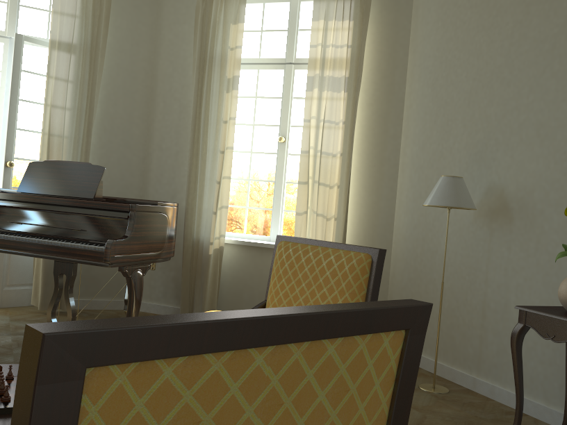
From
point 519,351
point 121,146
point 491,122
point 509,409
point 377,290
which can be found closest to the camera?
point 377,290

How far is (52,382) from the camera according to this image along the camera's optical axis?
602 millimetres

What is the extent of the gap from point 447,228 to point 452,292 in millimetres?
652

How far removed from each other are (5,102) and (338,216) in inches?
141

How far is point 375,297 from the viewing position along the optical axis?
2546 mm

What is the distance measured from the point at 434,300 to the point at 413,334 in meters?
4.18

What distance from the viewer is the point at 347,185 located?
5656mm

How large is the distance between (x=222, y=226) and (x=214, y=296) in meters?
0.69

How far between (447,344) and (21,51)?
4787 mm

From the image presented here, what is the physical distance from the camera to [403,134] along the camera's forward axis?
5598mm

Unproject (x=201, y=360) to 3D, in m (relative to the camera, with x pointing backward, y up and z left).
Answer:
(-0.73, -0.18, 0.10)

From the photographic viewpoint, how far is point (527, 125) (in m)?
4.29

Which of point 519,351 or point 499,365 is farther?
point 499,365

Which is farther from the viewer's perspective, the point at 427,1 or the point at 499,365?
the point at 427,1

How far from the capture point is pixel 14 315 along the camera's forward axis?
573 centimetres

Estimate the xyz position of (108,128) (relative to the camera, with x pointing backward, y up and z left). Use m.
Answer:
(-6.36, 0.87, 1.81)

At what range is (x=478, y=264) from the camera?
4.63m

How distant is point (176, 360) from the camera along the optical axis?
71cm

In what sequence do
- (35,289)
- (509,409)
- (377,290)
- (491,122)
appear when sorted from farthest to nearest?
(35,289)
(491,122)
(509,409)
(377,290)

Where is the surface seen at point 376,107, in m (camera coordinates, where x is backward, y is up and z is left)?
(-5.70, 0.97, -0.86)

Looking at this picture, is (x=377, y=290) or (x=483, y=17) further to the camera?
(x=483, y=17)

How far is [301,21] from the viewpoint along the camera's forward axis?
20.7 feet

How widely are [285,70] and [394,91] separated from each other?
126 centimetres
